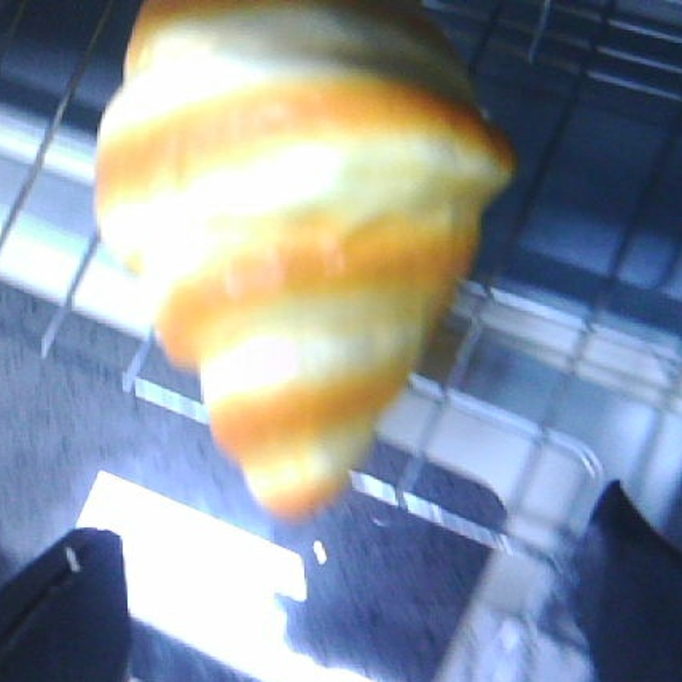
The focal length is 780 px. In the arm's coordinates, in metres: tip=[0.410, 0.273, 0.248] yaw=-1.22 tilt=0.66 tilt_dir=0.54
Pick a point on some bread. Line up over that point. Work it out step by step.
Bread: pixel (301, 168)
Spot straight below the gripper: (416, 585)
Gap right in the image ≈ -0.007 m
Gap up in the image ≈ 0.069 m
Image right, in the arm's axes = (cos(yaw), sin(yaw)) = (cos(-1.22), sin(-1.22)) = (0.344, -0.939)
Image up, in the arm's axes = (-sin(yaw), cos(yaw)) = (0.939, 0.344)
Move = gap right × image right + gap up × image up = -0.007 × (0.344, -0.939) + 0.069 × (0.939, 0.344) = (0.062, 0.030) m
Target = tip + move = (0.410, 0.273) + (0.062, 0.030) = (0.472, 0.303) m
Length of the move = √(0.062² + 0.030²) = 0.069 m
Lined up to begin with (within 0.02 m)? 0.069 ≥ 0.02, so no
